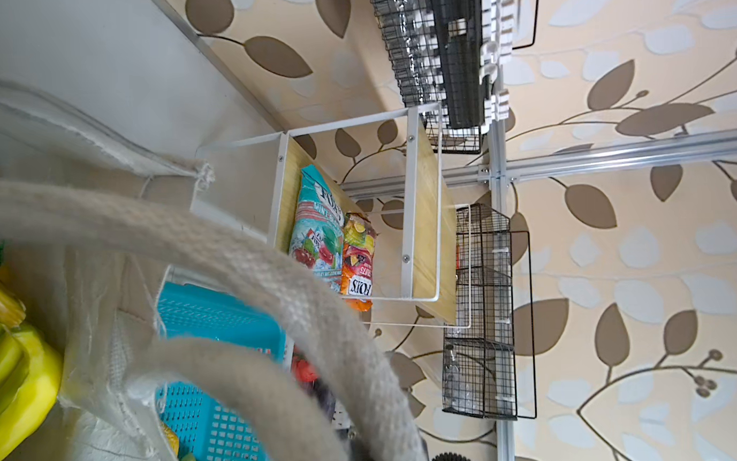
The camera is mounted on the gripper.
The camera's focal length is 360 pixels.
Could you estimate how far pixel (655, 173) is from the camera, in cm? 78.2 cm
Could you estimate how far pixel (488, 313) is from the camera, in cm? 72.6 cm
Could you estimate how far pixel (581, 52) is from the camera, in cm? 58.6 cm
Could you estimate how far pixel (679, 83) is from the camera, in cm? 63.8 cm
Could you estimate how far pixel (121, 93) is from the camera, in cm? 42.6 cm
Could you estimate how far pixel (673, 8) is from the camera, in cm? 52.2 cm
